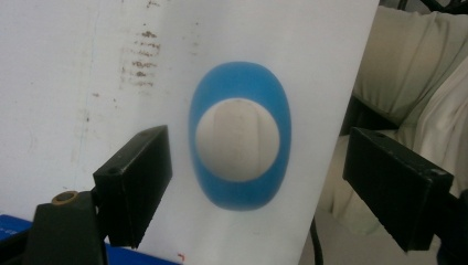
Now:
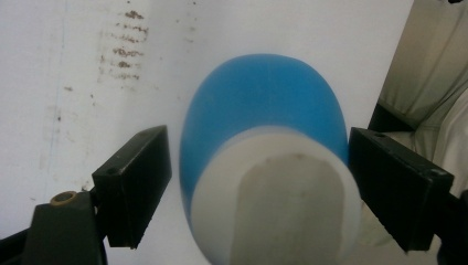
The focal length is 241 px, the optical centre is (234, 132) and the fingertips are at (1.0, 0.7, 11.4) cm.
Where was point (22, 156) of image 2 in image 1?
[57, 151]
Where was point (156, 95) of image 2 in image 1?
[166, 98]
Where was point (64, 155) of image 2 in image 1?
[91, 150]
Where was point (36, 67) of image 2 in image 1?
[70, 78]
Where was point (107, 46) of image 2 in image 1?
[127, 60]
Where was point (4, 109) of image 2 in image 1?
[44, 113]
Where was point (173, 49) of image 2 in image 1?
[180, 60]
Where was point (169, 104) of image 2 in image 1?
[177, 105]
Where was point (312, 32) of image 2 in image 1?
[293, 44]
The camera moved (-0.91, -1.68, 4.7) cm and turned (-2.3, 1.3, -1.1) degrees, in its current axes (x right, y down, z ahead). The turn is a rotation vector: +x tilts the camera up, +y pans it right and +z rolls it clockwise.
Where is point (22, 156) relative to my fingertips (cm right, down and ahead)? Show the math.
Match in image 1: (57, 151)
Lens distortion: small
Corrected for the turn = (57, 151) rotated by (2.3, -1.3, 1.1) degrees = (49, 138)
Parallax in x = 49 - 22 = 27 px
Pixels from centre = 49 - 234 = -185 px
Depth = (focal length * move right - pixels from centre * move ahead) / parallax = (241 * (-0.91) - (-185) * 4.7) / 27 = (-219.31 - (-869.5)) / 27 = 650.19 / 27 = 24.1 cm
Right of the camera: about -21.5 cm
Down from the camera: about 2.4 cm
From the fingertips = (right, down, depth) - fingertips = (-21.5, 2.4, 24.1) - (1.0, 0.7, 11.4) = (-22.5, 1.7, 12.7) cm
Would closing now pinch that exact spot? no
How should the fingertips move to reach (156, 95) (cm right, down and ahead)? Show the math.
Match in image 1: (166, 98)
Lens distortion: small
Corrected for the turn = (166, 98) rotated by (2.3, -1.3, 1.1) degrees = (160, 86)
Parallax in y = 86 - 95 = -9 px, too small to triangulate
Estimated depth: about 22.8 cm
Right of the camera = (x - centre x) * depth / focal length = (156 - 234) * 22.8 / 241 = -7.4 cm
Down from the camera = (y - centre y) * depth / focal length = (95 - 132) * 22.8 / 241 = -3.5 cm
From the fingertips = (right, down, depth) - fingertips = (-7.4, -3.5, 22.8) - (1.0, 0.7, 11.4) = (-8.4, -4.2, 11.4) cm
Would closing now pinch that exact spot? no
